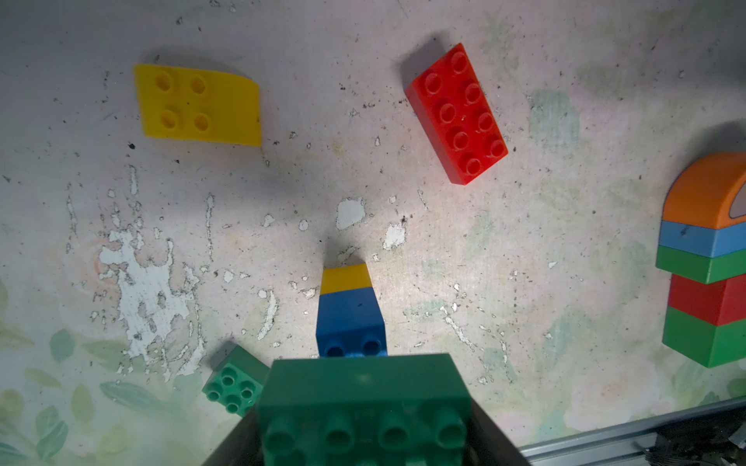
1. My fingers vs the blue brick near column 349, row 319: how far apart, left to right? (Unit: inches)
0.3 inches to the left.
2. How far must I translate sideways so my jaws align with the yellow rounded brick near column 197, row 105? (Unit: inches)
3.5 inches to the left.
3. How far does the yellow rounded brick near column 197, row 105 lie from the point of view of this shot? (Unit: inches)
About 5.5 inches.
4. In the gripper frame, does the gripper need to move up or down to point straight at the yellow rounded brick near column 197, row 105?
Up.
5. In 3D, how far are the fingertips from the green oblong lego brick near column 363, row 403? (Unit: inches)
About 1.3 inches.
